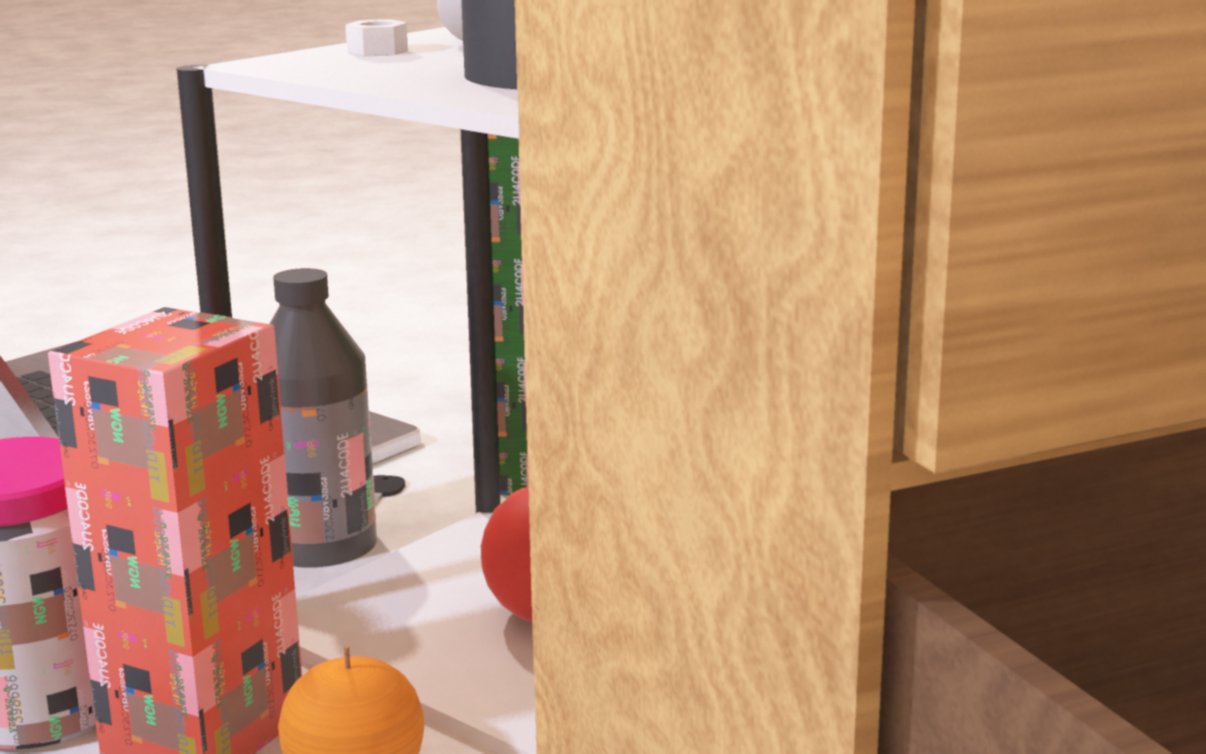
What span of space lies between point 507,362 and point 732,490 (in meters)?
0.59

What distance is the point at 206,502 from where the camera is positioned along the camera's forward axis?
71.0 centimetres

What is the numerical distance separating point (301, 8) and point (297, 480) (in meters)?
2.55

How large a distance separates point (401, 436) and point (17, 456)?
14.23 inches

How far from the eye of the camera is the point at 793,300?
0.38m

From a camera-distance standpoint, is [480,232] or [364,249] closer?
[480,232]

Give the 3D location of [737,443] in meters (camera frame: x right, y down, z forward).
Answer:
(0.034, 0.017, 0.422)

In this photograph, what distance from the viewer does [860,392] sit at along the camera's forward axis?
0.36 metres

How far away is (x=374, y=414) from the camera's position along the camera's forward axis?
1147 mm

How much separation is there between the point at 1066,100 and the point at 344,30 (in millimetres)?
2784

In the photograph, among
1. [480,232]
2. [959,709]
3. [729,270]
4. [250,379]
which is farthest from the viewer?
[480,232]

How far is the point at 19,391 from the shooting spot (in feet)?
2.88

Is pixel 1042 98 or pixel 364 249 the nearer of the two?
pixel 1042 98

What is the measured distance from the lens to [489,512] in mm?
999

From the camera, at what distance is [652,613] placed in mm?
488

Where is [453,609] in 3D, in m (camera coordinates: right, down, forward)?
(-0.079, 0.122, 0.884)

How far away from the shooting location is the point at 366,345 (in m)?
1.32
